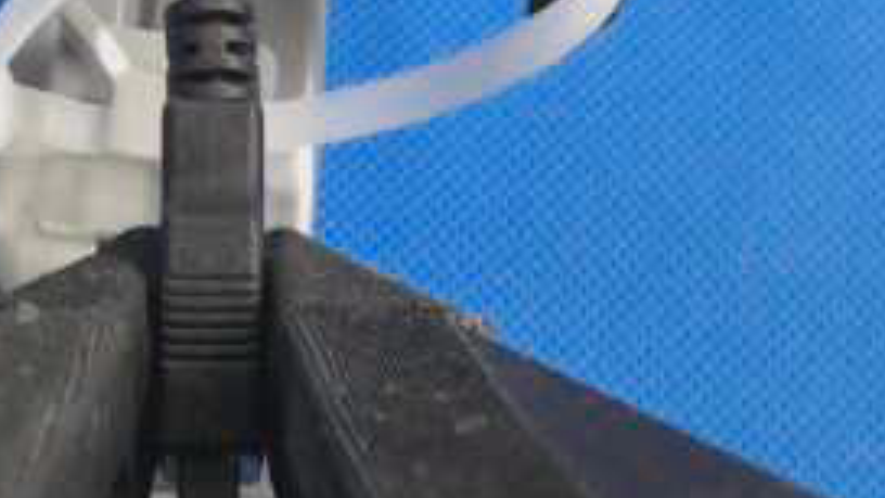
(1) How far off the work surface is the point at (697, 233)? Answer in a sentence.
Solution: Relative to the work surface, the height of the point at (697, 233) is 0.0 cm.
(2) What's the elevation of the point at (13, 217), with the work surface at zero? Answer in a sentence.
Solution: Measured up from the work surface, the point at (13, 217) is at 2.7 cm.
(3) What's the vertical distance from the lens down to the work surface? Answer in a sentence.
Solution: The lens's height over the work surface is 19.7 cm.
